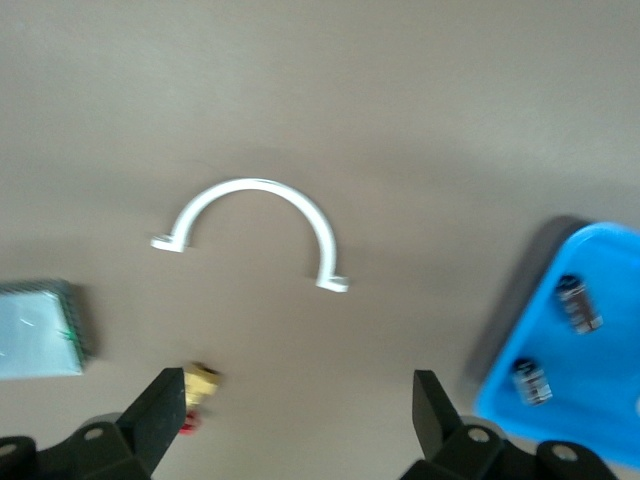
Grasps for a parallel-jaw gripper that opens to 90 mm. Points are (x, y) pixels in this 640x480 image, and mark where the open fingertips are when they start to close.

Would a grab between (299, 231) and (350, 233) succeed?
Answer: Yes

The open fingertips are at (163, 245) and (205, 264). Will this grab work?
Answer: No

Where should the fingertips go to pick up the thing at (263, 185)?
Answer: [[267, 199], [274, 170]]

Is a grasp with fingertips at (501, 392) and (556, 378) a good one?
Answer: Yes

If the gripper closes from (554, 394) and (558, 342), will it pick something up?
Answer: No

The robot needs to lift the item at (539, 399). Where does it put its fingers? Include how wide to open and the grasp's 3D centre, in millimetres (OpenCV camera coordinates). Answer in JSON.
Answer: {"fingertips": [[504, 381], [547, 369]], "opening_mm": 51, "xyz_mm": [241, 156, 457]}

